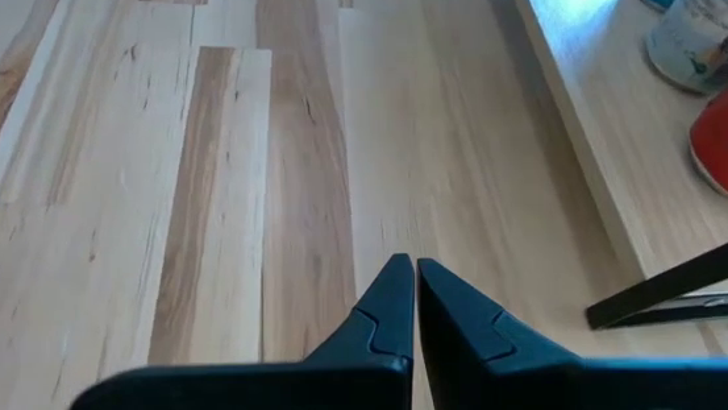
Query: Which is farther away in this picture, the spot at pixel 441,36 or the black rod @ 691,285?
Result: The spot at pixel 441,36.
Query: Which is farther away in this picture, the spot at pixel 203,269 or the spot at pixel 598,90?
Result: The spot at pixel 598,90.
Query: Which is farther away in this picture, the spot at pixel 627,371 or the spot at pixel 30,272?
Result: The spot at pixel 30,272.
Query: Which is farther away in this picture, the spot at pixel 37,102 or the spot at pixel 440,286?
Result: The spot at pixel 37,102.
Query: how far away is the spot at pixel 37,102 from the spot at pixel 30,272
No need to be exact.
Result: Approximately 10 cm.
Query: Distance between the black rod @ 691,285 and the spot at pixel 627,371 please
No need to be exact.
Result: Approximately 15 cm.
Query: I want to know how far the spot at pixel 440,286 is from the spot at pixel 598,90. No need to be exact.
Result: Approximately 20 cm.
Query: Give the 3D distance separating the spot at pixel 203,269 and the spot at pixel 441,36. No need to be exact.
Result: Approximately 23 cm.
